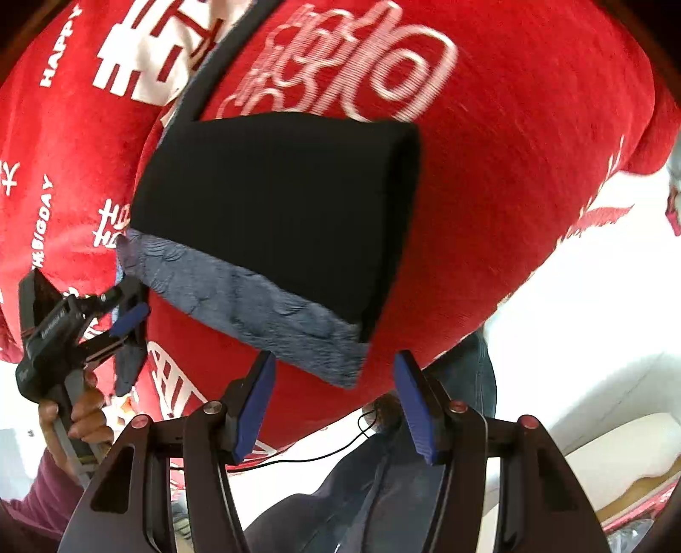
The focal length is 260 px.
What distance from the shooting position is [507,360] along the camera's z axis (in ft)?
1.703

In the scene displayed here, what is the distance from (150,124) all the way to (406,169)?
498 mm

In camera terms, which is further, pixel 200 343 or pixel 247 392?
pixel 200 343

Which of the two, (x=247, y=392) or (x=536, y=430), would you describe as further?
(x=247, y=392)

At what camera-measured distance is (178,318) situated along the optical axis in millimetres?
231

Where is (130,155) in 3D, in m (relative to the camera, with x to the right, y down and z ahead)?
(-0.396, -0.257, 0.340)

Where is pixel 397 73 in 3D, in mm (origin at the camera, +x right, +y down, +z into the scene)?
(35, -122, 108)

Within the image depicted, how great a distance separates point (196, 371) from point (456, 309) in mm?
238

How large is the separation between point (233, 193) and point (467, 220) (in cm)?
14.4

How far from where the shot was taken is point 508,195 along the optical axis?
0.106 metres

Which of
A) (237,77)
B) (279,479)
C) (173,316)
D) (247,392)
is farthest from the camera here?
(279,479)

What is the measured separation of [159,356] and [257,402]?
10.13 inches

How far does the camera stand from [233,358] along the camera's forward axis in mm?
206

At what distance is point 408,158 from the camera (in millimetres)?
115

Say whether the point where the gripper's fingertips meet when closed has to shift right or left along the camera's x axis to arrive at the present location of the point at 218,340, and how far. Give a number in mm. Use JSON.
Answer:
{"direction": "left", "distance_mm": 103}

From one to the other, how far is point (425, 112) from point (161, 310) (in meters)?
0.297

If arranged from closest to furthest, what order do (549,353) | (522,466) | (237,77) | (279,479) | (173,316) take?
(522,466)
(237,77)
(173,316)
(549,353)
(279,479)

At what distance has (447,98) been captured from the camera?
103 millimetres

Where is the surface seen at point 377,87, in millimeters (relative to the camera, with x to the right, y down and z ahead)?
(24, -115, 115)

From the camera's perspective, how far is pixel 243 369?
0.668ft

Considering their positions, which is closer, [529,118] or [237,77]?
[529,118]

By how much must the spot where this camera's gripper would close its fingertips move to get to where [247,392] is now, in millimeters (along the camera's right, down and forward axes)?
(-33, 2, -42)

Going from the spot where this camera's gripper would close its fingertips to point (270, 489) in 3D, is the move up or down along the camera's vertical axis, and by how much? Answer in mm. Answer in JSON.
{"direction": "down", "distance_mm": 957}

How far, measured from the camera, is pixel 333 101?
127 mm

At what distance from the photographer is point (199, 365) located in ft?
0.739

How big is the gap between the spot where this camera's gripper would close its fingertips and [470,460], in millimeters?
87

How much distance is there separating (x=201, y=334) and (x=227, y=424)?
0.566ft
